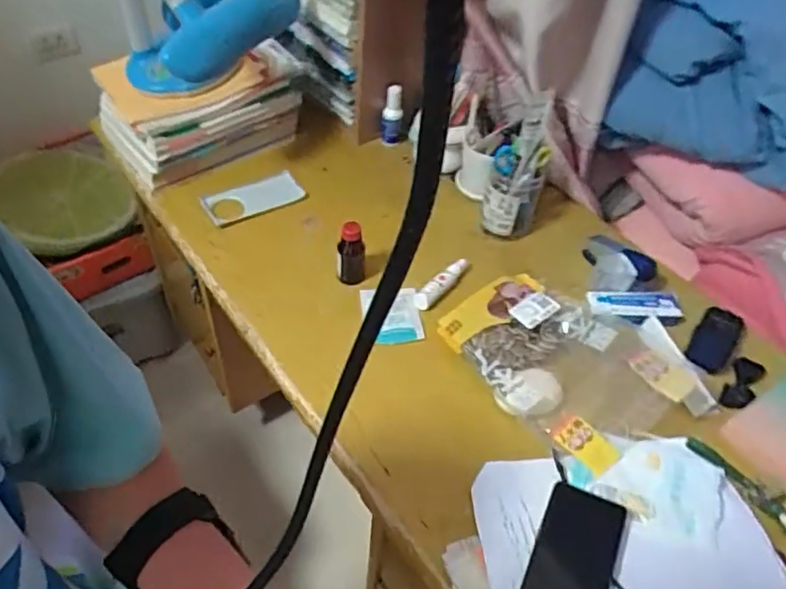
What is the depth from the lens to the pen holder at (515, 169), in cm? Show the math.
Edge pixels: (536, 102), (501, 238)
True size across the view ≈ 21.9 cm
Size in pixels = √((536 − 501)² + (238 − 102)²) = 140 px
Focal length ≈ 610 px
Depth = focal length × true size ÷ size in pixels = 610 × 21.9 ÷ 140 = 95.4 cm
